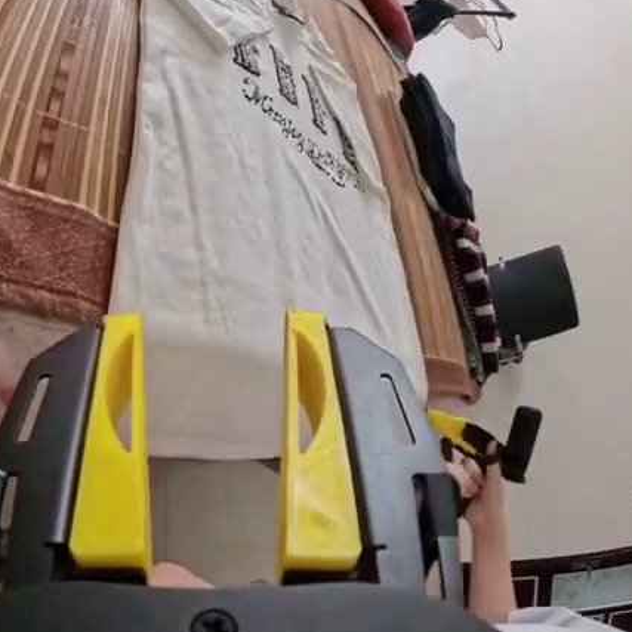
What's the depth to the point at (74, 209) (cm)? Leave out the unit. 23.1
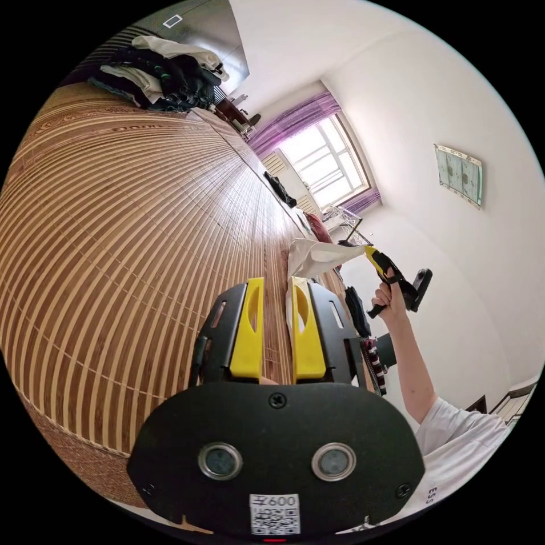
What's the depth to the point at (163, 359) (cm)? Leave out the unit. 13.8
